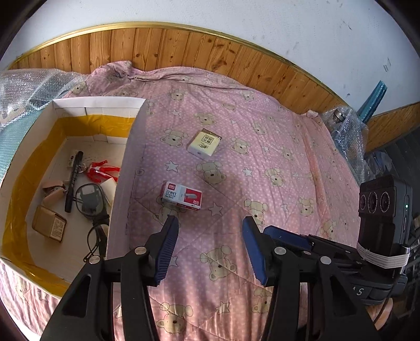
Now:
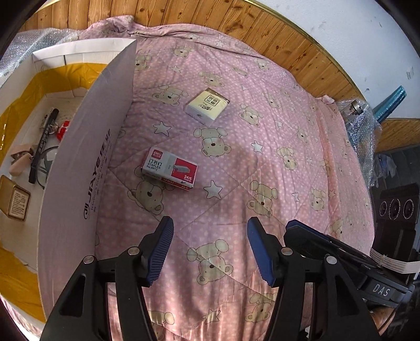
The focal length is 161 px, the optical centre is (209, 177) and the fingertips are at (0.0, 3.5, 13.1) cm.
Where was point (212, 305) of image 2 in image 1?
[223, 298]
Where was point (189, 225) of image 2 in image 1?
[200, 236]
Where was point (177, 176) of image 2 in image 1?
[188, 201]
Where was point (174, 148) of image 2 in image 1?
[183, 181]
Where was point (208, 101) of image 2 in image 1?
[205, 140]
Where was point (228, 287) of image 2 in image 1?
[234, 282]
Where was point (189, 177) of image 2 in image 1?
[197, 202]
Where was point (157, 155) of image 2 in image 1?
[171, 187]
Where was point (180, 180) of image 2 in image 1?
[191, 204]
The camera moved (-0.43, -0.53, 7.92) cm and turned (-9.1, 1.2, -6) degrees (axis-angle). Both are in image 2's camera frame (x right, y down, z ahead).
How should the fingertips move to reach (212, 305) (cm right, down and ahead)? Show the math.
Same point in image 1: (223, 298)
Lens distortion: significant, but it mostly cancels in the depth
With the camera's turn undone = (223, 298) rotated by (9.1, -1.2, 6) degrees = (208, 262)
Shift in y = 262 − 305 = -43 px
Pixels from centre = 262 − 177 = 85 px
Depth = (focal length × move down − pixels from centre × move ahead) ÷ shift = (161 × (-0.53) − 85 × 7.92) ÷ (-43) = (-85.33 − 673.2) ÷ (-43) = -758.53 ÷ (-43) = 17.6 cm
Right of the camera ≈ 0.4 cm
Down from the camera ≈ 18.3 cm
Offset = (right, down, depth) − fingertips = (0.4, 18.3, 17.6) − (0.0, 3.5, 13.1) = (0.4, 14.8, 4.5) cm
Between the fingers? no
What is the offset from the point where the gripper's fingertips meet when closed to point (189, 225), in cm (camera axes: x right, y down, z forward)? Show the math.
Same point in image 1: (200, 236)
Lens distortion: too large to triangulate
Estimated depth ≈ 20.2 cm
Right of the camera ≈ -2.7 cm
Down from the camera ≈ 6.2 cm
Offset = (right, down, depth) − fingertips = (-2.7, 6.2, 20.2) − (0.0, 3.5, 13.1) = (-2.7, 2.7, 7.1) cm
Between the fingers? no
